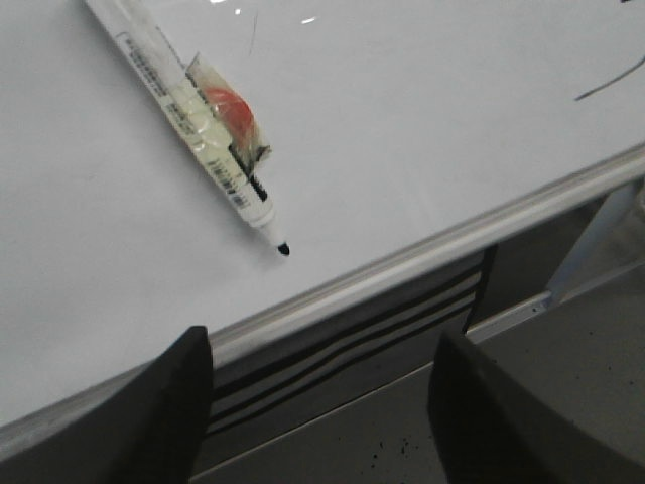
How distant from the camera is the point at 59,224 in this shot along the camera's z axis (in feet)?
0.697

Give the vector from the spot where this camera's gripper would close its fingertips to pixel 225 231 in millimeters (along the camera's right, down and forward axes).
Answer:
(-46, -29, 117)

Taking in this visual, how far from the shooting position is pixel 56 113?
0.644 feet

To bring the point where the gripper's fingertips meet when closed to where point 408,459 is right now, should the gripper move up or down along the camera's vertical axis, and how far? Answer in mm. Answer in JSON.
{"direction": "down", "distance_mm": 417}

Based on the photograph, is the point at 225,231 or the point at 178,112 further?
the point at 225,231

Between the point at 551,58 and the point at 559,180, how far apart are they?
0.067 metres

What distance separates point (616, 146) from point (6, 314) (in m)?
0.315

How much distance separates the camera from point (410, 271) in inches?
10.56

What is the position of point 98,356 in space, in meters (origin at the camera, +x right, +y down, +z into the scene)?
(-0.108, 0.064, 0.240)

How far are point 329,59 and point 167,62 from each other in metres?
0.069

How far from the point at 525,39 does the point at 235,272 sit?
17.6 cm

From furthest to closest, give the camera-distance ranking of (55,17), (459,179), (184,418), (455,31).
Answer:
(459,179) → (455,31) → (55,17) → (184,418)

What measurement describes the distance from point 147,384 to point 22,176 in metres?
0.156

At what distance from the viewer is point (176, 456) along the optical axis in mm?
91

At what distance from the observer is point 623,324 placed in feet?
3.393

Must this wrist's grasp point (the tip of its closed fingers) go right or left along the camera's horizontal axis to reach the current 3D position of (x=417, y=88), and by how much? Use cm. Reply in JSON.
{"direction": "right", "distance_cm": 4.4}

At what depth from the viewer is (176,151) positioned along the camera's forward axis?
0.701 ft

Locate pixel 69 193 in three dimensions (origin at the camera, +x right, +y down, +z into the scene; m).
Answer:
(-0.106, -0.012, 0.209)

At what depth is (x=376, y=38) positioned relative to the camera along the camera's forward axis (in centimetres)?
21.8

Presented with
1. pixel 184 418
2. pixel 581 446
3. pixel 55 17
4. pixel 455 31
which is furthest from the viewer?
pixel 455 31

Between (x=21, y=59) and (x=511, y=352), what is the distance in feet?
3.375

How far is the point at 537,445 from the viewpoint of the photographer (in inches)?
2.82

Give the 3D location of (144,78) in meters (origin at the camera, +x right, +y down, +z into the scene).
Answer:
(-0.067, -0.054, 0.189)

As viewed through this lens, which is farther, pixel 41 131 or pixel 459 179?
pixel 459 179

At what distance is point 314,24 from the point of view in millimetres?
209

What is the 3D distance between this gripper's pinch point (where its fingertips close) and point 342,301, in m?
0.148

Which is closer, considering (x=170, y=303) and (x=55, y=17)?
(x=55, y=17)
